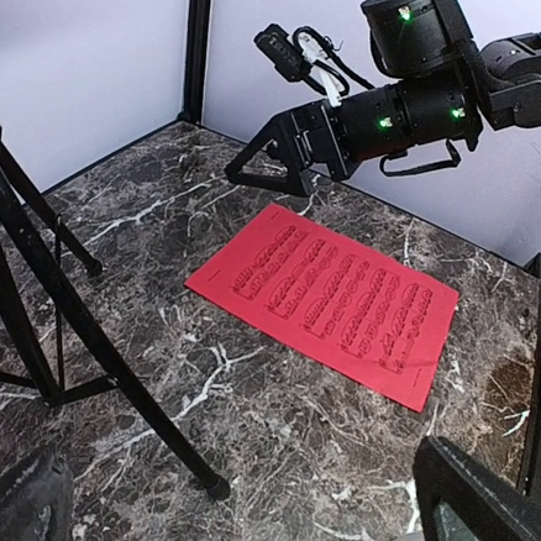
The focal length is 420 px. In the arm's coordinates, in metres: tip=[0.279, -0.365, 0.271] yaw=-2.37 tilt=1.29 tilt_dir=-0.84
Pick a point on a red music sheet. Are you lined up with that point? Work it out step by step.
Red music sheet: pixel (326, 300)
Going straight down, the gripper lands: below the image
Offset right in the image ≈ 0.132 m
Offset up in the image ≈ 0.295 m
Image right, in the arm's axes = (cos(yaw), sin(yaw)) = (cos(-2.37), sin(-2.37)) = (-0.717, -0.697)
Image up, in the arm's axes = (-sin(yaw), cos(yaw)) = (0.697, -0.717)
Move = offset right * image right + offset up * image up = 0.132 * (-0.717, -0.697) + 0.295 * (0.697, -0.717) = (0.111, -0.304) m
New position = tip + move = (0.279, -0.365) + (0.111, -0.304) = (0.390, -0.669) m
Length of the move = sqrt(0.111^2 + (-0.304)^2) = 0.324 m
Lined up (within 0.02 m)? 0.324 >= 0.02, so no
